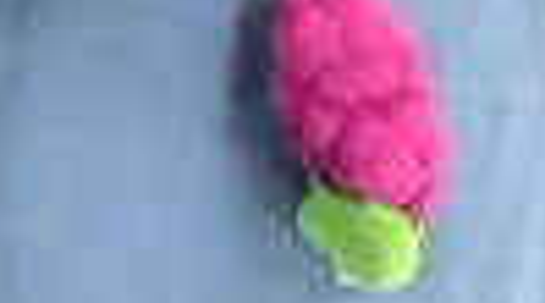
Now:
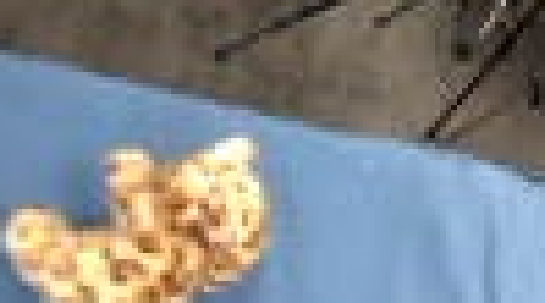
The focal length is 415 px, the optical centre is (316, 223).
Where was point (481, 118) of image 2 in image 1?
out of view
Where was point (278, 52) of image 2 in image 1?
out of view
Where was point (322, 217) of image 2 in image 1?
out of view
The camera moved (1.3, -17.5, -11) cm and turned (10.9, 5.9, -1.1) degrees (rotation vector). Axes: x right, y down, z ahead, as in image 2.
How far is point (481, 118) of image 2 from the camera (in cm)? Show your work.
Same point in image 1: out of view, so can't triangulate
Depth ≈ 161.0 cm
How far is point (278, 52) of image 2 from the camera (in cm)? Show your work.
Same point in image 1: out of view, so can't triangulate
Depth ≈ 116.1 cm
